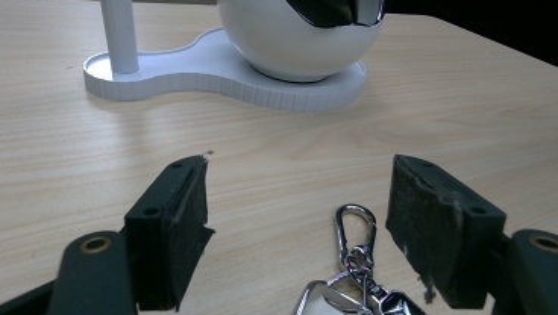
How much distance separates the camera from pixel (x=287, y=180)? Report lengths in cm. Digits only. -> 20.0
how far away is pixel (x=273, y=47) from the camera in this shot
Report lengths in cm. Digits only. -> 24.0
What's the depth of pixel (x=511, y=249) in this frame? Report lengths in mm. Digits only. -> 65
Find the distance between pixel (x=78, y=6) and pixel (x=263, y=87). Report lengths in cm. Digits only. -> 28.2
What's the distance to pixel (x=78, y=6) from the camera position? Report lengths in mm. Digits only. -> 380
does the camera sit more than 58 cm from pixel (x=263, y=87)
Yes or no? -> no
